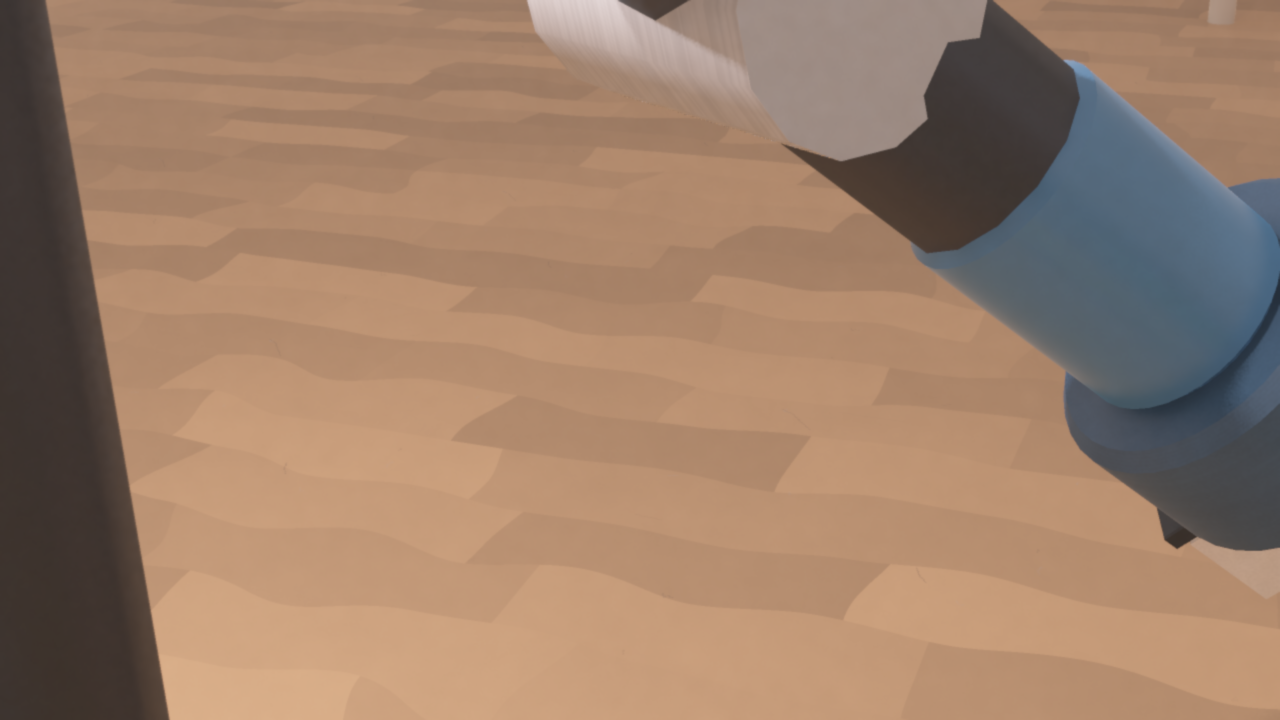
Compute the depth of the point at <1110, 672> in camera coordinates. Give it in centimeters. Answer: 62 centimeters
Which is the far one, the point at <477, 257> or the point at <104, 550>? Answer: The point at <477, 257>
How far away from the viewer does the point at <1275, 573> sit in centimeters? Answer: 42 centimeters
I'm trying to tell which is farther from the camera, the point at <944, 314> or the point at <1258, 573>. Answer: The point at <944, 314>
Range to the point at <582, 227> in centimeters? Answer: 115 centimeters
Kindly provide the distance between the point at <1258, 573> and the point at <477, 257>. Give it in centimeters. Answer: 74 centimeters
